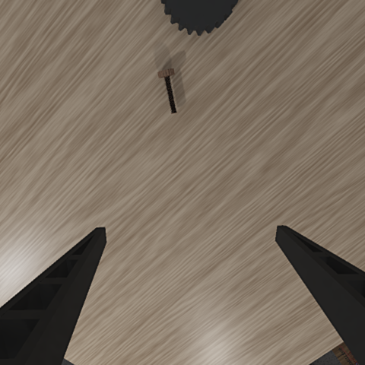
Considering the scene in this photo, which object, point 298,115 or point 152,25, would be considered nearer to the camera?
point 152,25

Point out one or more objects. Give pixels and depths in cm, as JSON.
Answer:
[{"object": "bolt", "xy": [169, 86], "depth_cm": 18.2}]

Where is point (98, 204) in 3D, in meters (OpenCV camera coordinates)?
(-0.073, 0.019, 0.213)

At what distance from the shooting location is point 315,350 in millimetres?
295

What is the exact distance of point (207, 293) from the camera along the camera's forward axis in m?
0.255

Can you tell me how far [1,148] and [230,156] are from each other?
0.605 ft

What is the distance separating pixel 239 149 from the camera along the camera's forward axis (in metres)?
0.210

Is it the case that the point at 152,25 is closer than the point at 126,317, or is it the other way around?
the point at 152,25

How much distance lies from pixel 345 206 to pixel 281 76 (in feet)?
0.440

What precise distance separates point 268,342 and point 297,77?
10.79 inches

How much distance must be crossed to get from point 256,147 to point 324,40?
90 mm

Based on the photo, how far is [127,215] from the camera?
8.62 inches

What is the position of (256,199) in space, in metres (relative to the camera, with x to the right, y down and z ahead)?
(0.065, 0.015, 0.226)

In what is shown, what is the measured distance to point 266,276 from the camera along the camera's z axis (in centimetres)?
25.5

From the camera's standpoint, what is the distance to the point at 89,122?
0.191 m

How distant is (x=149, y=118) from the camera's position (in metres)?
0.195

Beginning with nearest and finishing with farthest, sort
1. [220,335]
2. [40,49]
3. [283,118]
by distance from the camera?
[40,49] → [283,118] → [220,335]

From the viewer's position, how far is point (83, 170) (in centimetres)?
20.3
